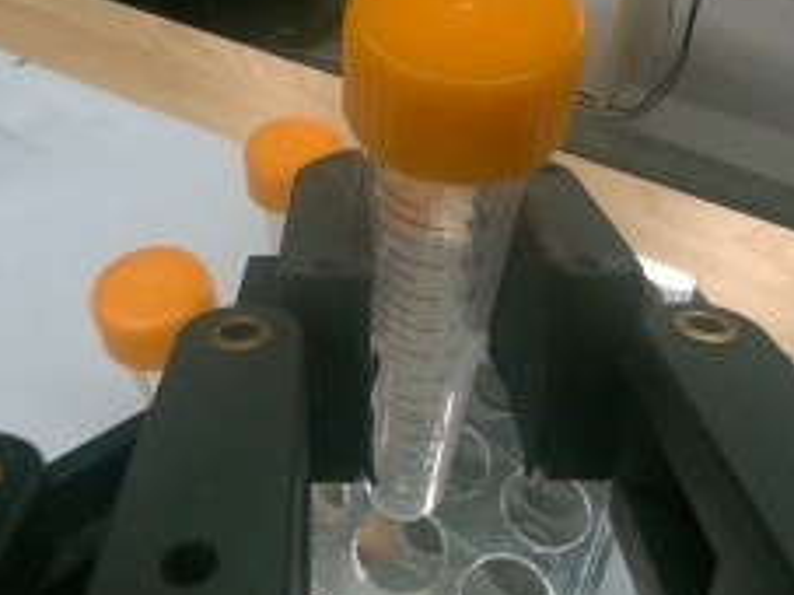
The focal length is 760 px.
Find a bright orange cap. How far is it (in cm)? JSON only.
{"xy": [463, 19], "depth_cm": 5.6}
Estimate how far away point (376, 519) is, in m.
0.161
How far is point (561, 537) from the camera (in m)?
0.158
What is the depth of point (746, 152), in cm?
149.0
